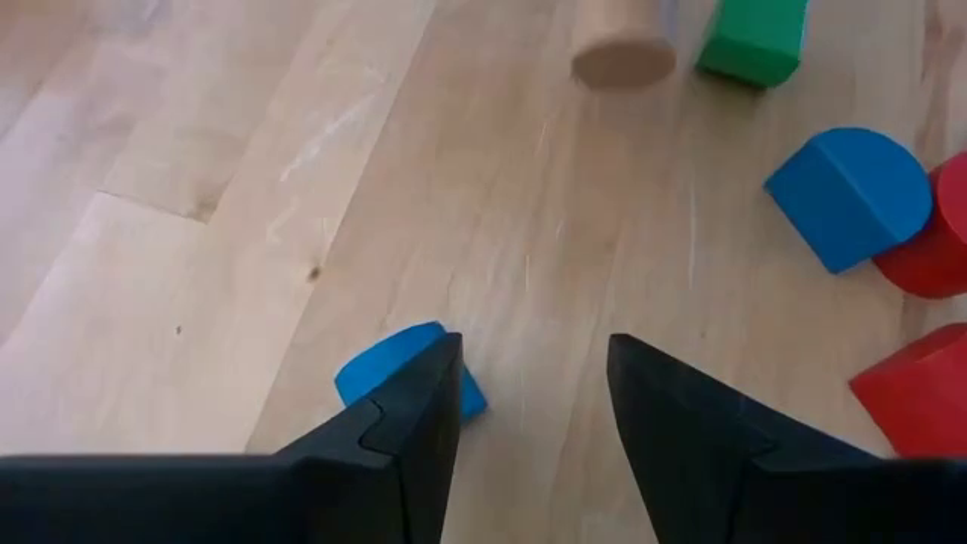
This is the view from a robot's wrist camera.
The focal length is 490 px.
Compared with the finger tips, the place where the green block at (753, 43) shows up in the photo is higher.
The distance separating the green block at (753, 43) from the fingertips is 13.4 cm.
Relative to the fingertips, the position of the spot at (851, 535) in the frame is lower.
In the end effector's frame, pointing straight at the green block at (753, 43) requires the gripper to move up.
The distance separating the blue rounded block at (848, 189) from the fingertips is 10.8 cm.
